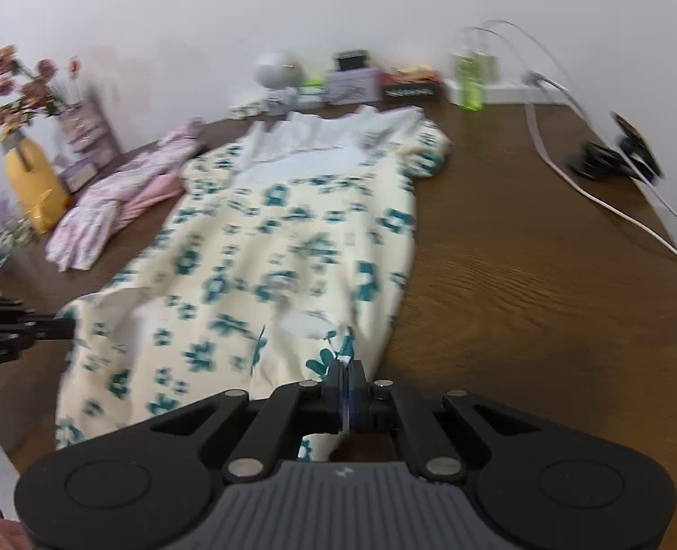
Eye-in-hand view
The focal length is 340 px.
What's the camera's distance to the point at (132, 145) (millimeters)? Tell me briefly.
Looking through the camera, the point at (132, 145) is about 871mm away.
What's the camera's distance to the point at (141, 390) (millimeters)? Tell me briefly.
Looking through the camera, the point at (141, 390) is about 214mm away.
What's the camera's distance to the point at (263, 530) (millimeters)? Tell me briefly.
Looking through the camera, the point at (263, 530) is about 38mm away.
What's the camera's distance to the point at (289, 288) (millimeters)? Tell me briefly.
Looking through the camera, the point at (289, 288) is about 242mm away.
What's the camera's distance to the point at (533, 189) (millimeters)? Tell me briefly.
Looking through the camera, the point at (533, 189) is about 290mm away.
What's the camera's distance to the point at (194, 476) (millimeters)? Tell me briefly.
Looking through the camera, the point at (194, 476) is about 48mm away.
